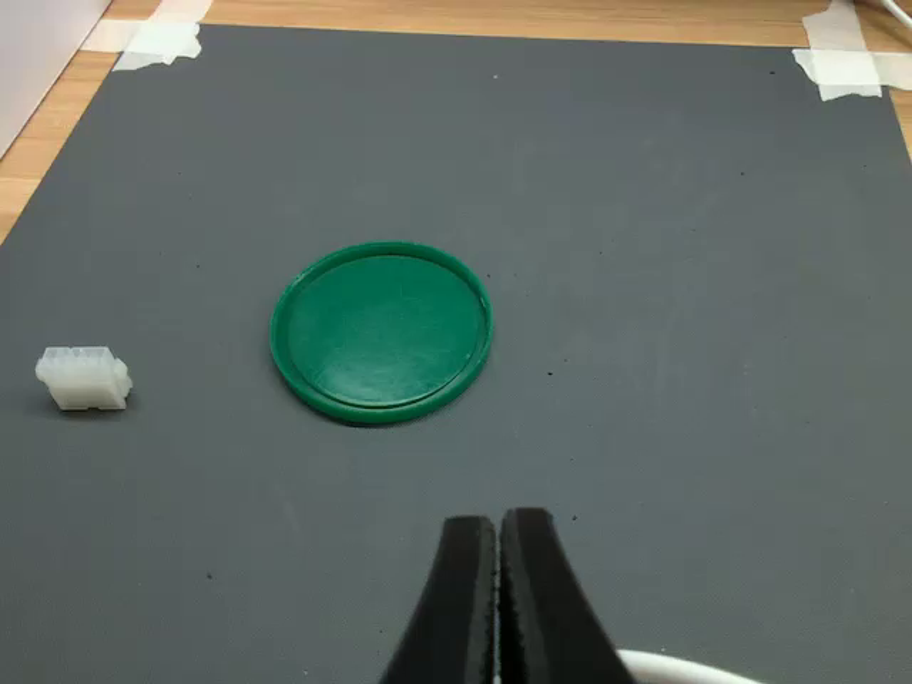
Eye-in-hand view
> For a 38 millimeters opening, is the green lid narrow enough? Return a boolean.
False
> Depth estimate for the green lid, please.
334 millimeters.
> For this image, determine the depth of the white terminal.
309 millimeters.
